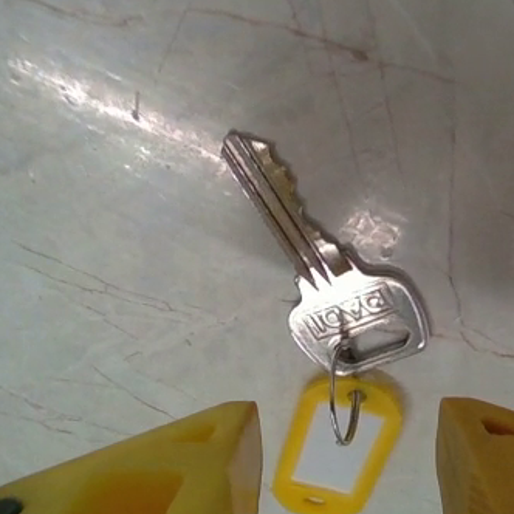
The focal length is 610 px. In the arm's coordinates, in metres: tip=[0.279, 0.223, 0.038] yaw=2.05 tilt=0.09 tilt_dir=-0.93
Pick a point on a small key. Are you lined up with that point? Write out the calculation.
Small key: at (359, 318)
Going straight down, the gripper lands at: (357, 330)
Offset right in the image ≈ 0.000 m
Offset up in the image ≈ 0.003 m
Image right, in the arm's axes = (cos(yaw), sin(yaw)) = (cos(2.05), sin(2.05)) = (-0.461, 0.887)
Image up, in the arm's axes = (-sin(yaw), cos(yaw)) = (-0.887, -0.461)
Move = offset right × image right + offset up × image up = 0.000 × (-0.461, 0.887) + 0.003 × (-0.887, -0.461) = (-0.003, -0.001) m
New position = tip + move = (0.279, 0.223) + (-0.003, -0.001) = (0.276, 0.222) m
Distance to move = √((-0.003)² + (-0.001)²) = 0.003 m
Lined up (within 0.02 m)? 0.003 < 0.02, so yes
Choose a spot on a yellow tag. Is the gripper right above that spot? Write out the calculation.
Yellow tag: at (324, 480)
Going straight down, the gripper lands at: (357, 330)
Offset right in the image ≈ -0.007 m
Offset up in the image ≈ -0.046 m
Image right, in the arm's axes = (cos(yaw), sin(yaw)) = (cos(2.05), sin(2.05)) = (-0.461, 0.887)
Image up, in the arm's axes = (-sin(yaw), cos(yaw)) = (-0.887, -0.461)
Move = offset right × image right + offset up × image up = -0.007 × (-0.461, 0.887) + (-0.046) × (-0.887, -0.461) = (0.044, 0.015) m
New position = tip + move = (0.279, 0.223) + (0.044, 0.015) = (0.323, 0.238) m
Distance to move = √(0.044² + 0.015²) = 0.046 m
Lined up (within 0.02 m)? 0.046 ≥ 0.02, so no
